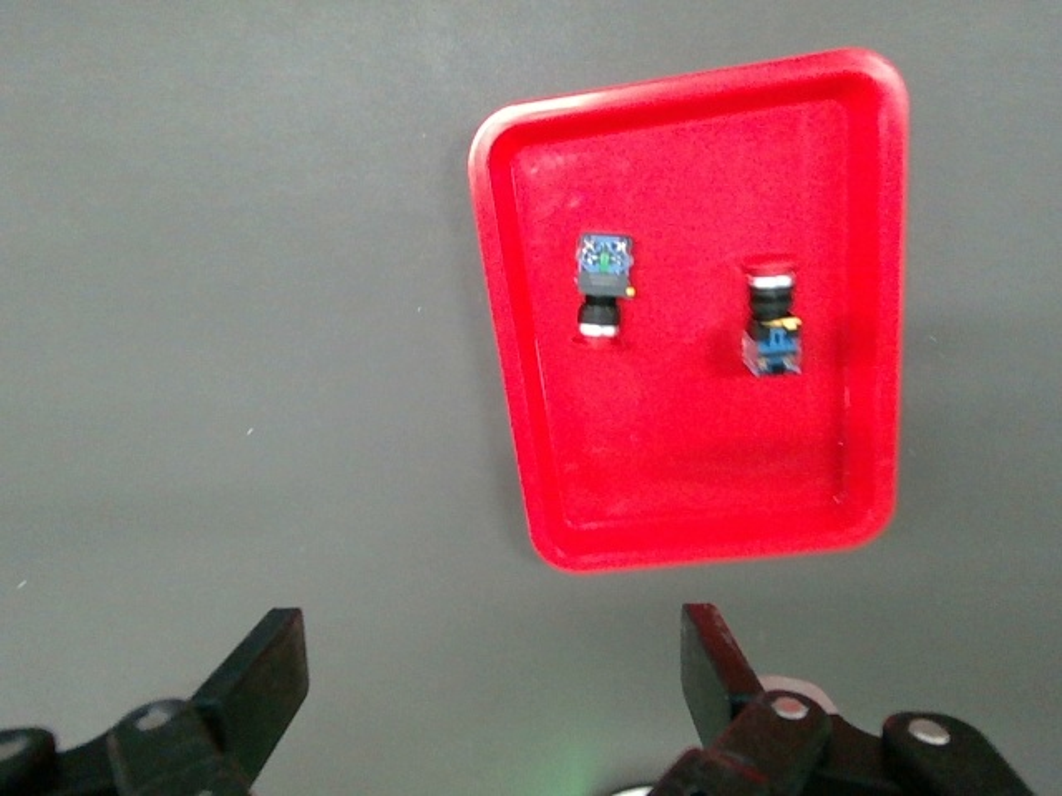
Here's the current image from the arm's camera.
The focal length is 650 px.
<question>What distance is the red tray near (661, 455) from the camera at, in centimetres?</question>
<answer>About 48.1 cm</answer>
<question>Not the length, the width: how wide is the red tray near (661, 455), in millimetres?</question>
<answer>About 262 mm</answer>
